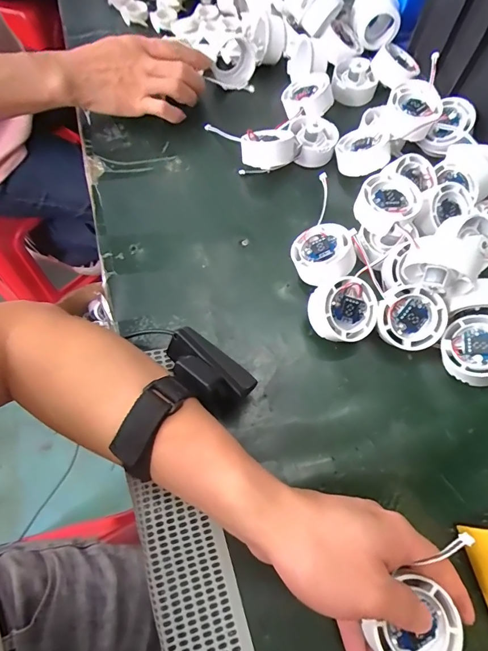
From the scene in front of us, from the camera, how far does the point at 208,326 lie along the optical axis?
34.5cm

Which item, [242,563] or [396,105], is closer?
[242,563]

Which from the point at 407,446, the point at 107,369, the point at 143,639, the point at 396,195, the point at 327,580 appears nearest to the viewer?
the point at 327,580

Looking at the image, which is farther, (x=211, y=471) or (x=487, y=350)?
(x=487, y=350)

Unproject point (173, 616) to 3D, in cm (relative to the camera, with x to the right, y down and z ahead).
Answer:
(-4.7, 19.5, 25.9)

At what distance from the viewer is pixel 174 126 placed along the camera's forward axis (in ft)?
1.445

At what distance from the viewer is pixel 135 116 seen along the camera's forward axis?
1.429 feet

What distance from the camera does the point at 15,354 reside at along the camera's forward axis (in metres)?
0.268

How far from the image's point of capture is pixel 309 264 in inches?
13.52

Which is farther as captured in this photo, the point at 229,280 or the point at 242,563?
the point at 229,280

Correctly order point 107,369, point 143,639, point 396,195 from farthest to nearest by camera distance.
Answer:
point 143,639, point 396,195, point 107,369

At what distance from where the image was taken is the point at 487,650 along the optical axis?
0.256m

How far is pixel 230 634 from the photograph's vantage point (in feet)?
0.834

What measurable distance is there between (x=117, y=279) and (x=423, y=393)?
11.50 inches

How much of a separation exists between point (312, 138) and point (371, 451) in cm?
32.1

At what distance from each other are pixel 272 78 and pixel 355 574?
53.5 cm

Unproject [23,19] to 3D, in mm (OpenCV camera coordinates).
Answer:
(-718, -996, 1257)

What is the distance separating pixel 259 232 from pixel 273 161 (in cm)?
7.2

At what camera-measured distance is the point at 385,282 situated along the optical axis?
369 mm

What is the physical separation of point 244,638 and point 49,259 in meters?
0.971

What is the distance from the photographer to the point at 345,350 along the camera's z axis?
1.129 feet

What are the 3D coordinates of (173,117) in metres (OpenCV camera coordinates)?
(-0.079, -0.233, 0.432)

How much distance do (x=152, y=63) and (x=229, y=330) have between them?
1.002 feet
